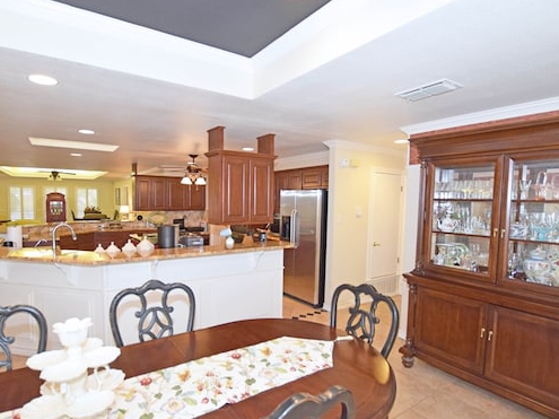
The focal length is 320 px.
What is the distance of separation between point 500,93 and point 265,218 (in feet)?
7.77

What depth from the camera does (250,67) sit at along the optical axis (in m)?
2.46

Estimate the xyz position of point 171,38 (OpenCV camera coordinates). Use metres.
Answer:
(-0.70, -1.10, 2.08)

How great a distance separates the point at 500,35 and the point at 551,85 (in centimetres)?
105

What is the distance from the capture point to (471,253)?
3045 millimetres

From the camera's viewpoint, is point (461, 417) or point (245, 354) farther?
point (461, 417)

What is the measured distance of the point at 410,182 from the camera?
3682mm

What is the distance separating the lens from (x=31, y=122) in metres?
3.34

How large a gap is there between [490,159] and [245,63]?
6.78 feet

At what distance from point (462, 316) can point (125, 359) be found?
263 cm

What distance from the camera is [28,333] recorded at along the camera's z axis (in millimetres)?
3060

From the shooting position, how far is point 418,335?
10.1ft

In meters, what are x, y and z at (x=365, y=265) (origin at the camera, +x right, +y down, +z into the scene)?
(1.29, 0.86, 4.89)

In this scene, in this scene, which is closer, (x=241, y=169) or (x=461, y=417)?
(x=461, y=417)

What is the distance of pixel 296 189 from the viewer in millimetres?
5505

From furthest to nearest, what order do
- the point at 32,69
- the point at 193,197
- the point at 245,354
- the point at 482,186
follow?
the point at 193,197
the point at 482,186
the point at 32,69
the point at 245,354

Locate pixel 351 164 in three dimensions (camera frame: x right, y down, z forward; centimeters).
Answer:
(99, -62, 452)

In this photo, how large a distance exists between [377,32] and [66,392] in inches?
77.2

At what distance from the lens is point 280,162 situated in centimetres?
598

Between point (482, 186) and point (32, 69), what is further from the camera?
point (482, 186)

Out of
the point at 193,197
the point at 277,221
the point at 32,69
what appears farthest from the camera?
the point at 193,197

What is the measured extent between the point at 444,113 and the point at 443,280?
1513 mm

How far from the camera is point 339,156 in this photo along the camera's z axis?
14.5 feet
